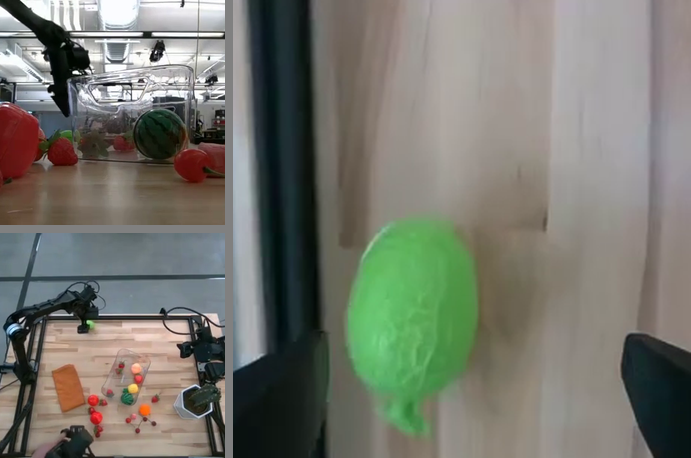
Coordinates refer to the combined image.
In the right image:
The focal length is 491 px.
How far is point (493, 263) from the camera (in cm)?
20.3
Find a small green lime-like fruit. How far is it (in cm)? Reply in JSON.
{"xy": [410, 319], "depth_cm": 16.3}
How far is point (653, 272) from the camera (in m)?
0.193
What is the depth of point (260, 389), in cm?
7.5
